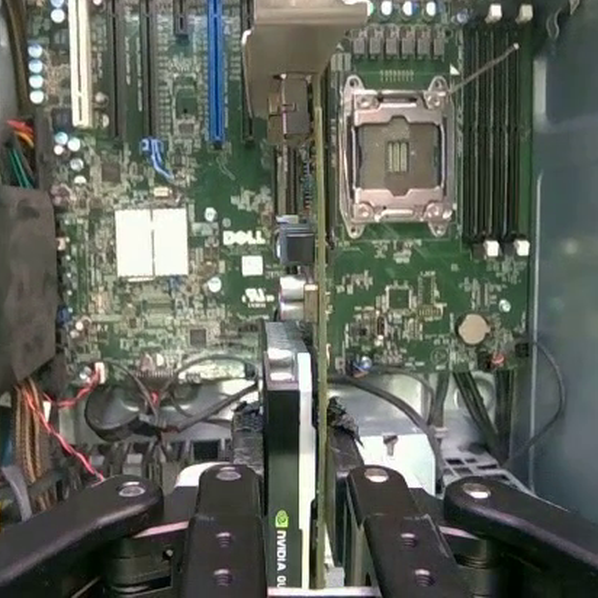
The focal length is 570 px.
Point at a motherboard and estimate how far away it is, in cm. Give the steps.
Position in the image: (173, 187)
Endpoints: (52, 138), (530, 136)
Apparent size = √((530 − 52)² + (138 − 136)²) = 478 px
Physical size ≈ 30.5 cm
Distance from the camera = focal length × physical size ÷ apparent size = 570 × 30.5 ÷ 478 = 36.4 cm
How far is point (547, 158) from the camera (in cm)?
36.1
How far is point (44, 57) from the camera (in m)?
0.35
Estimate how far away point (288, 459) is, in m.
0.13
